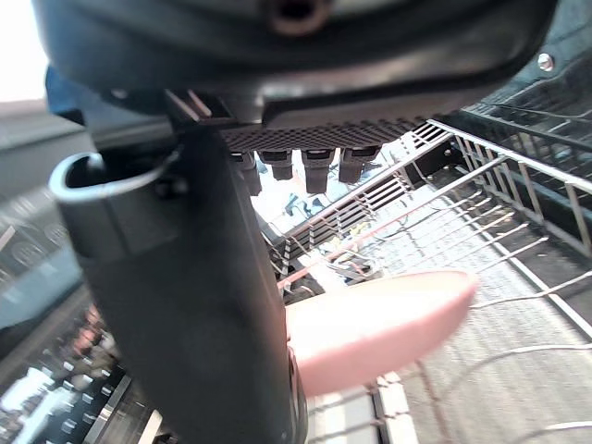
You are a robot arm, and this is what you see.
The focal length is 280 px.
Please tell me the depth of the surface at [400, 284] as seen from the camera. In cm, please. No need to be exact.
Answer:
15
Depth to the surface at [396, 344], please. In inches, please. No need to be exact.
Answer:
5
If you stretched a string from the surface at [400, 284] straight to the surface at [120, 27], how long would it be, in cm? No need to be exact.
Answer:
15
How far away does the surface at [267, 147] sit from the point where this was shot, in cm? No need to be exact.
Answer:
8
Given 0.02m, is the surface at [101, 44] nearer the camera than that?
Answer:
No.
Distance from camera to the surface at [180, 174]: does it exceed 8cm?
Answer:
No.
